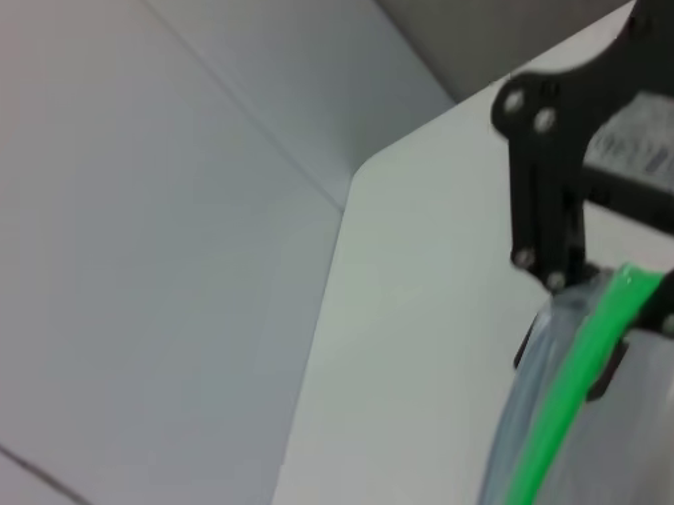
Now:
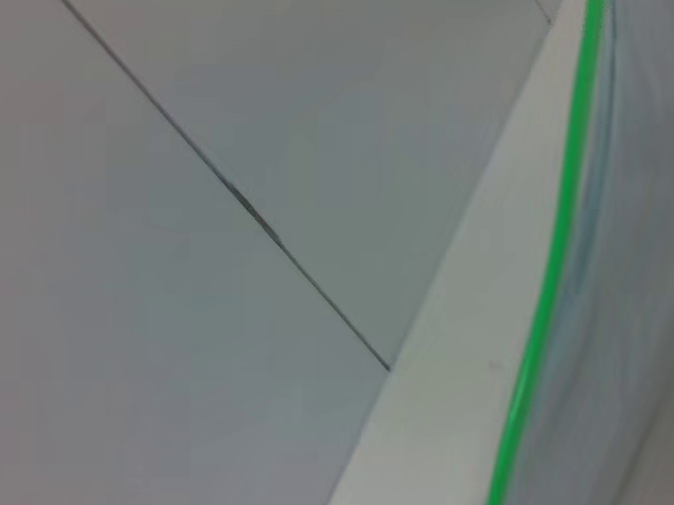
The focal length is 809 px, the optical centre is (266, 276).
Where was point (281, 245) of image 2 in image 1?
out of view
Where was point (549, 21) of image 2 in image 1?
[338, 209]
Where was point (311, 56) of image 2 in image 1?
[105, 306]
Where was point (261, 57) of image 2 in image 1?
[50, 323]
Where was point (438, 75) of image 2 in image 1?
[242, 288]
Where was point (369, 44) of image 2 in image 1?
[165, 277]
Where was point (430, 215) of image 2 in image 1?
[259, 433]
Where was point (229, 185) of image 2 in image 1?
[31, 473]
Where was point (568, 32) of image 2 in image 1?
[357, 219]
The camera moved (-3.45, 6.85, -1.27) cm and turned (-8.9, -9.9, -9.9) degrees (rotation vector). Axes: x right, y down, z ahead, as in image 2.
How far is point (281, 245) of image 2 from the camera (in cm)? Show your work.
Match in image 1: out of view, so can't triangulate
Depth by eye ≈ 47.5 cm
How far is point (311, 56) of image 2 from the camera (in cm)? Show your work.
Match in image 1: (105, 306)
Lens distortion: small
Without the rotation = (105, 306) rotated by (8.9, 9.9, 9.9) degrees = (254, 165)
Disparity in y = 165 - 56 = 109 px
Pixels from centre = 165 - 276 = -111 px
Depth = (focal length * move down - pixels from centre * move ahead) / disparity = (809 * 6.85 - (-111) * (-1.27)) / 109 = (5541.65 - 140.97) / 109 = 5400.68 / 109 = 49.5 cm
